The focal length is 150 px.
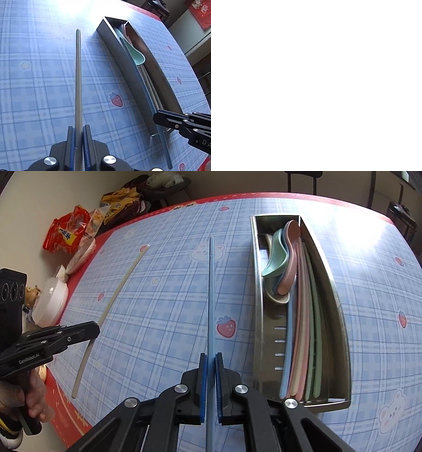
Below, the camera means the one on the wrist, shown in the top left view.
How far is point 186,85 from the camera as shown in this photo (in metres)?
0.49

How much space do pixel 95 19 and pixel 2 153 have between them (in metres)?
0.37

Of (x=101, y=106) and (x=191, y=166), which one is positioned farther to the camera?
(x=191, y=166)

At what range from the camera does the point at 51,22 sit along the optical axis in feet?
0.96

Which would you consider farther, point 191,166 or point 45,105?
point 191,166

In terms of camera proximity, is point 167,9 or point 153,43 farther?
point 167,9

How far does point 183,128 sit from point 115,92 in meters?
0.14

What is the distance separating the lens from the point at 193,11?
5.047 ft

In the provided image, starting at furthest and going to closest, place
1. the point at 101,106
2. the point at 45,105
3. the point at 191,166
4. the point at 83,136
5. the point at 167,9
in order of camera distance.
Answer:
the point at 167,9 → the point at 191,166 → the point at 101,106 → the point at 45,105 → the point at 83,136

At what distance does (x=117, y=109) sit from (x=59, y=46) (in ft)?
0.51

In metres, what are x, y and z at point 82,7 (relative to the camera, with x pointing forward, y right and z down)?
(0.390, -0.055, -0.220)

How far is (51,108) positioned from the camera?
207 millimetres

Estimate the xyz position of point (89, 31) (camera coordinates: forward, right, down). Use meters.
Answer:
(0.341, -0.034, -0.124)

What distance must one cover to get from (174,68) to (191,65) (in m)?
1.89

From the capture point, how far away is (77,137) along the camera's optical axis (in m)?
0.12

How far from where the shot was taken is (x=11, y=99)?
179mm

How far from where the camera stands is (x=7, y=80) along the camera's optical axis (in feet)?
0.62

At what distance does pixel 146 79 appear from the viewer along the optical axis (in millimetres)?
337

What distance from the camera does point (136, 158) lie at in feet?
0.79

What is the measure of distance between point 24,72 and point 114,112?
0.16m

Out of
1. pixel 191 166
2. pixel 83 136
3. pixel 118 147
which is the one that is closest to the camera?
pixel 83 136

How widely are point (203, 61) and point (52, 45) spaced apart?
2414 mm

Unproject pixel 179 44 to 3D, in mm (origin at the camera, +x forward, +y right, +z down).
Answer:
(1783, 974, -523)
